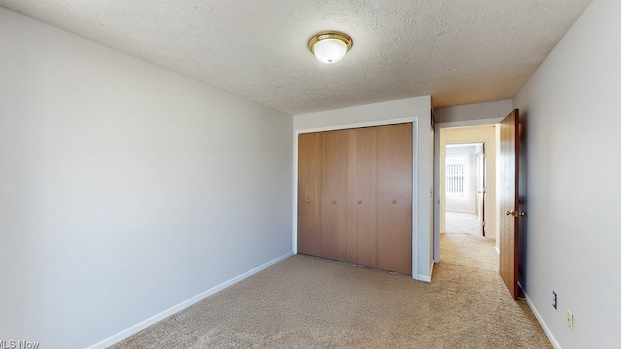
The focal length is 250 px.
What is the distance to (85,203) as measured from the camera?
1.84 meters

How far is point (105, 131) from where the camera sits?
1945mm

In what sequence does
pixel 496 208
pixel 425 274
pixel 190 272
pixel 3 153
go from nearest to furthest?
pixel 3 153 → pixel 190 272 → pixel 425 274 → pixel 496 208

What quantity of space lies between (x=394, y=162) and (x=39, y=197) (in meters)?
3.35

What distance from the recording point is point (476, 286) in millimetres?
2895

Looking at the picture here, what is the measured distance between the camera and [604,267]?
133cm

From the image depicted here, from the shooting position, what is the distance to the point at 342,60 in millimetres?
2160

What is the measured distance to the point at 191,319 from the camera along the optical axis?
2298mm

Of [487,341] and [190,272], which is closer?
[487,341]

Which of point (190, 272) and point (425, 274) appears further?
point (425, 274)

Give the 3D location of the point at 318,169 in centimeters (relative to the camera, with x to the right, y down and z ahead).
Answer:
(13, -8, 396)

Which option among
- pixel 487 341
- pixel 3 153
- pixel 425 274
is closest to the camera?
pixel 3 153

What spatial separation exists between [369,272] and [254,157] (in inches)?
84.9

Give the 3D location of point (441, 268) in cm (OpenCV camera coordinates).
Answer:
(180, 129, 349)

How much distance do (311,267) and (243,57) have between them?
2.75m

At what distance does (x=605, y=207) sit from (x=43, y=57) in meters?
3.42

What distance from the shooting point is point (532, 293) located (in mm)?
2394

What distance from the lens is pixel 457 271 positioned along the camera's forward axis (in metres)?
3.37

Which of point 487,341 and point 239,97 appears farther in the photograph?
point 239,97

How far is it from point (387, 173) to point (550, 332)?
6.82 ft

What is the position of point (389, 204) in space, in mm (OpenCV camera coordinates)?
(1064, 403, 3410)

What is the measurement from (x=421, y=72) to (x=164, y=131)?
2457 mm

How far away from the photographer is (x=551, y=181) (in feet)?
6.43
